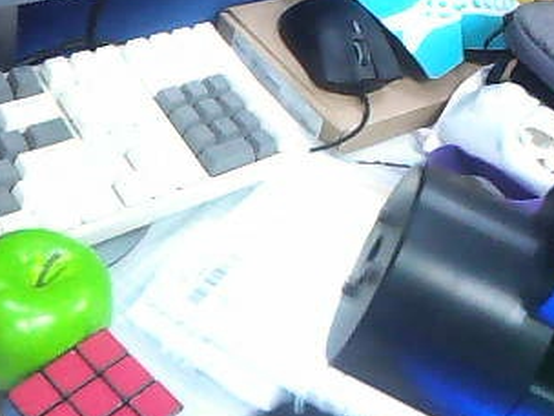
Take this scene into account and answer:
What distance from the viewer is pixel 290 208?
0.56 m

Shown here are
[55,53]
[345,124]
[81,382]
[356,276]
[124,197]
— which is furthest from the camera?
[345,124]

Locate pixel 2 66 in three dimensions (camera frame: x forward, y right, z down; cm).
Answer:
(53.3, -18.1, -9.3)

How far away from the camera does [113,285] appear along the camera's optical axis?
0.49 meters

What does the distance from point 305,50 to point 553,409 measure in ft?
1.60

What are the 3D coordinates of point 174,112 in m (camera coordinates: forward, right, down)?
(0.546, -0.069, -0.064)

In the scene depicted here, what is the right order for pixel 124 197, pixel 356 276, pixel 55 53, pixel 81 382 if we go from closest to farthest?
pixel 356 276 < pixel 81 382 < pixel 124 197 < pixel 55 53

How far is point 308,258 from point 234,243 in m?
0.05

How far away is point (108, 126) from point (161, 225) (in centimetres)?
7.2

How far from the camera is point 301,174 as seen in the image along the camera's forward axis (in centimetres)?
58.5

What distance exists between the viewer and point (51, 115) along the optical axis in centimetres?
51.4

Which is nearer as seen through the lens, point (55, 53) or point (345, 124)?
point (55, 53)

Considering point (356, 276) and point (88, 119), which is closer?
point (356, 276)

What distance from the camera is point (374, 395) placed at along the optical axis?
18.68 inches

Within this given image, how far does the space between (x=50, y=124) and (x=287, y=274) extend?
174mm

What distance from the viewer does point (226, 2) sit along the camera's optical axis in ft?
2.22

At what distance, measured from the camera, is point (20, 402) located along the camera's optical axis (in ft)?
1.21

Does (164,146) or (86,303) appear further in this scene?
(164,146)

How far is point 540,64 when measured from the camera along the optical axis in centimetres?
60.6

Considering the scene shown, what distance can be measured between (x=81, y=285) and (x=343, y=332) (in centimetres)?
23.1

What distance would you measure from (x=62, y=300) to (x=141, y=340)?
0.258 ft

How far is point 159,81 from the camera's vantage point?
1.838ft

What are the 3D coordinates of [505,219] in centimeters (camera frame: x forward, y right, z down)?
(20.4, 5.5, 0.3)
